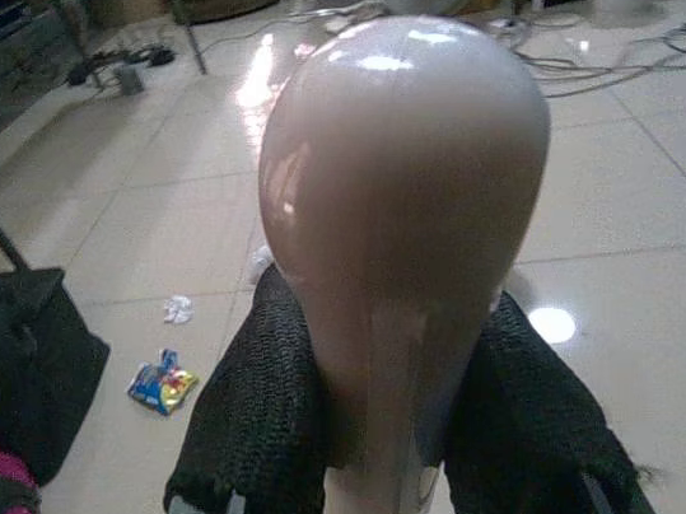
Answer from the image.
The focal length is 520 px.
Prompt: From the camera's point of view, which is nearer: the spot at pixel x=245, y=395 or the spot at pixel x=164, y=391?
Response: the spot at pixel x=245, y=395

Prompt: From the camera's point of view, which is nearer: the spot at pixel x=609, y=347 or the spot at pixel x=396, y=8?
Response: the spot at pixel x=609, y=347

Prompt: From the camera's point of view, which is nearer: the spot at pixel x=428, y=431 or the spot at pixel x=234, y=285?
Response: the spot at pixel x=428, y=431

